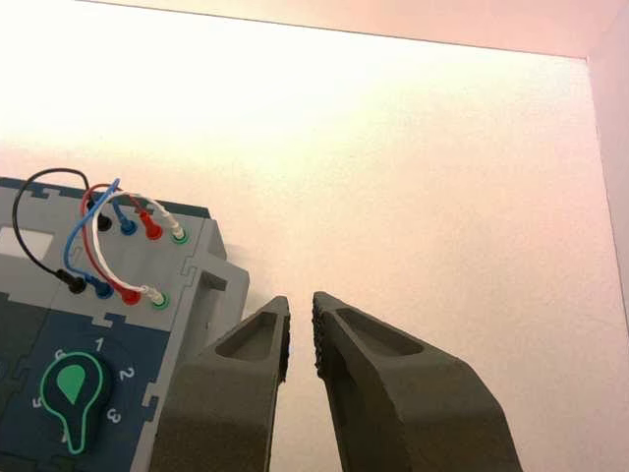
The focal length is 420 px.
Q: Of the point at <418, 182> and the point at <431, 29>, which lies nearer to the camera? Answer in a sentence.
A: The point at <418, 182> and the point at <431, 29> differ in depth, and the closer of them is the point at <418, 182>.
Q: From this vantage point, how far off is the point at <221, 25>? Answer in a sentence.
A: The estimated depth of the point at <221, 25> from the camera is 23.3 inches.
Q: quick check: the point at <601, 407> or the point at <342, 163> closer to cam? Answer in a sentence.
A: Comparing the point at <601, 407> with the point at <342, 163>, the nearer to the camera is the point at <601, 407>.
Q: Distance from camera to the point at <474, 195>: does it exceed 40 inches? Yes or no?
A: No.
